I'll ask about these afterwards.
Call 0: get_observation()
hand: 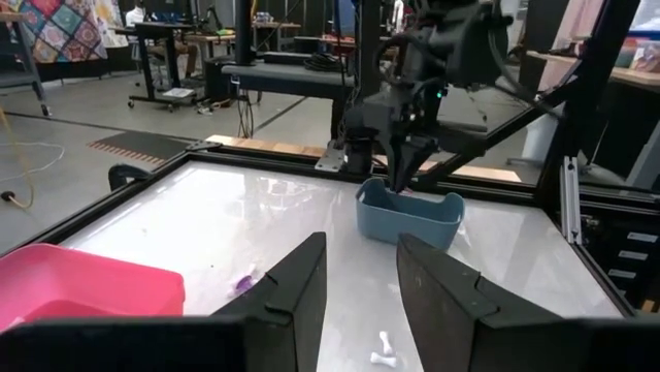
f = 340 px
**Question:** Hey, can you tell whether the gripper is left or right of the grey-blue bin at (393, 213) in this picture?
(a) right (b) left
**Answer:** b

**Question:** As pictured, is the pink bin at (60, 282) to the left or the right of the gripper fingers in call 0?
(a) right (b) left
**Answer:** b

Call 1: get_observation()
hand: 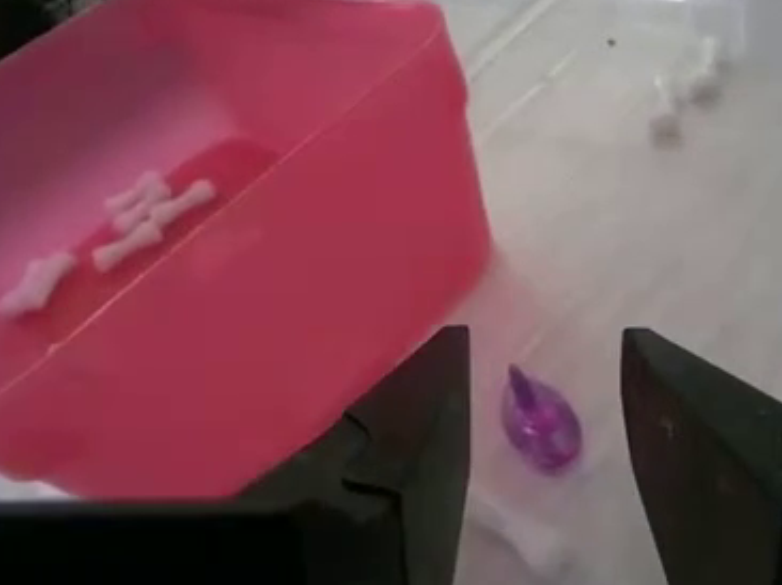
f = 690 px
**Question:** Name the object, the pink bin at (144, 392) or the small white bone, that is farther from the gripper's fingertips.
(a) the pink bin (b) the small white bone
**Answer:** b

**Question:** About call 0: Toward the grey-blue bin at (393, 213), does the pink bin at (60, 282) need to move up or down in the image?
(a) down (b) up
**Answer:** b

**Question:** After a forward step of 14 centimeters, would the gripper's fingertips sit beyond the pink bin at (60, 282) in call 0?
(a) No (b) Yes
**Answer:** a

